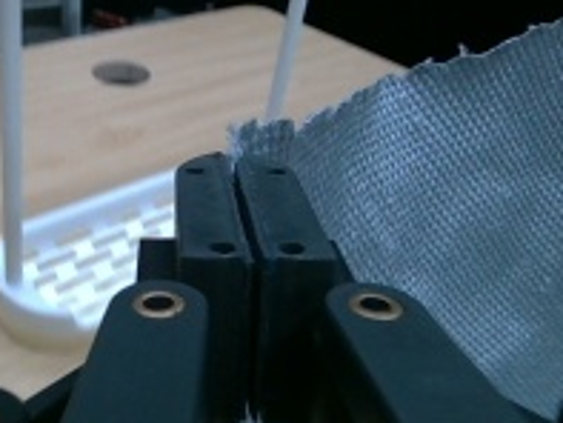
The rack @ (112, 252) lies at a distance from the cloth @ (478, 215) of about 177 millimetres.
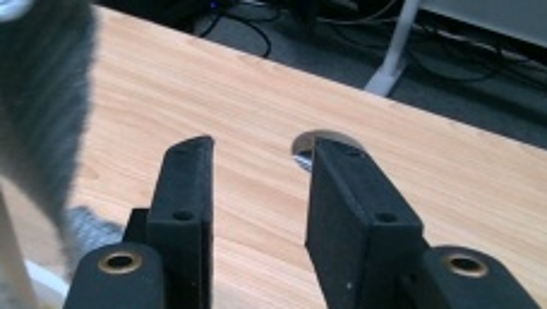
Point (171, 32) lies at a distance from point (445, 101) of about 1332 millimetres.
